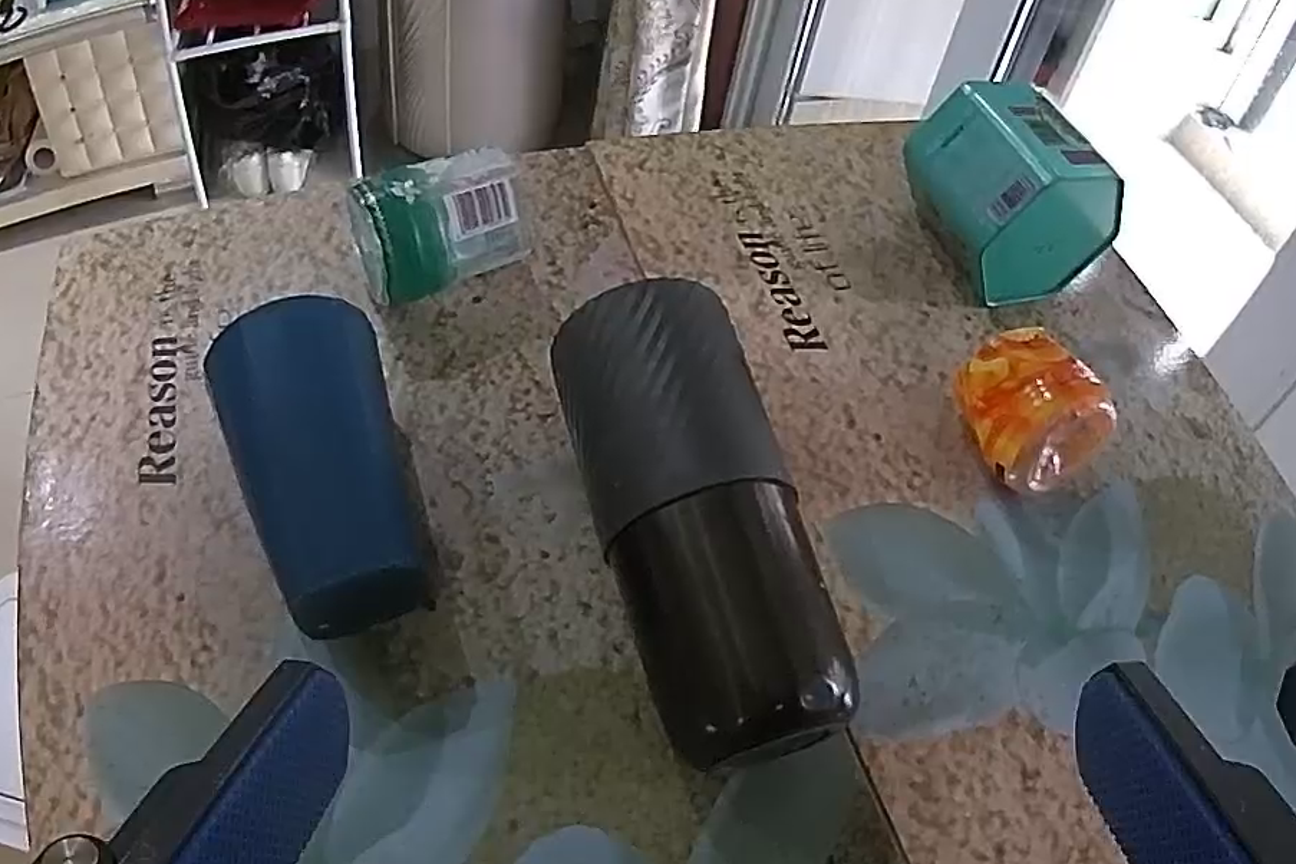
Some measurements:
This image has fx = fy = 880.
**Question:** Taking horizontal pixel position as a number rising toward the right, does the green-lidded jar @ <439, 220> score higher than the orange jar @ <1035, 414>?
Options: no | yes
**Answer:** no

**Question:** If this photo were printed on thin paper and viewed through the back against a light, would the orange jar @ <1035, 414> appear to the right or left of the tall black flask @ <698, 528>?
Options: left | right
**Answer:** left

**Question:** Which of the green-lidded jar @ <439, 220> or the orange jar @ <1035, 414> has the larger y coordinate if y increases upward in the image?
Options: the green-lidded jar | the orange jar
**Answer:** the green-lidded jar

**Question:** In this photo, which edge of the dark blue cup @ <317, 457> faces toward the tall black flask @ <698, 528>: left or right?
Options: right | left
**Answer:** right

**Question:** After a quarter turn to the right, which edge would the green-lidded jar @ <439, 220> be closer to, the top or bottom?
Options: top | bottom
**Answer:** top

